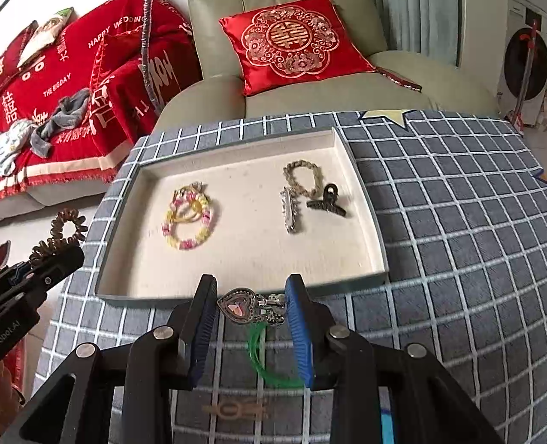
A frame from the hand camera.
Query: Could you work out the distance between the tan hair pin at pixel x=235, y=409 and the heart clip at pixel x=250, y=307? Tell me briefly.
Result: About 5.0 inches, straight-line.
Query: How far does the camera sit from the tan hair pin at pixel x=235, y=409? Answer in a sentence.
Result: It's about 7.0 inches away.
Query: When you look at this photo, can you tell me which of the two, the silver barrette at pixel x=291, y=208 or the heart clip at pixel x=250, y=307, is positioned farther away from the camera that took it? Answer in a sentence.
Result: The silver barrette is the more distant one.
